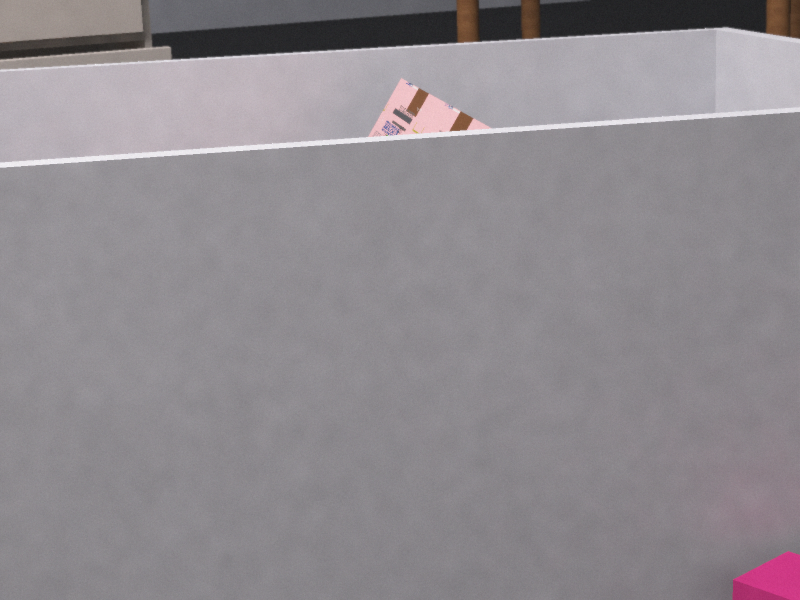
Question: Estimate the true distance between the point at 381,125 and the point at 692,15.
Answer: 3405 mm

Question: Work out how far the point at 249,148 is from the camera's viewpoint.
Answer: 564 mm

Question: If you measured from the camera, would the point at 246,141 or the point at 59,386 be closer?
Answer: the point at 59,386

Question: The point at 549,560 from the point at 59,386, distance?
Answer: 210 mm

Question: Which of the point at 722,318 and the point at 692,15 is the camera farther from?
Answer: the point at 692,15

Question: distance camera the point at 549,560
Answer: 624 mm

